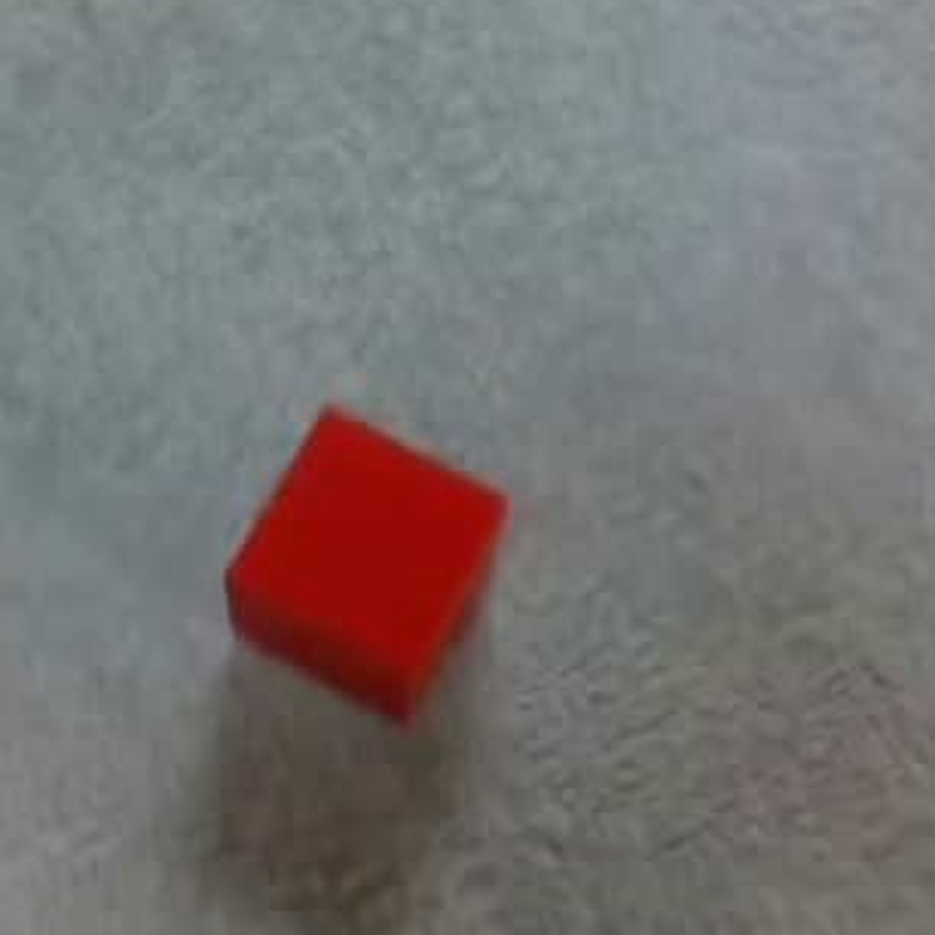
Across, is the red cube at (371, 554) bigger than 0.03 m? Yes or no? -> Yes.
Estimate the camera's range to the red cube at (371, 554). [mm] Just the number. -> 322
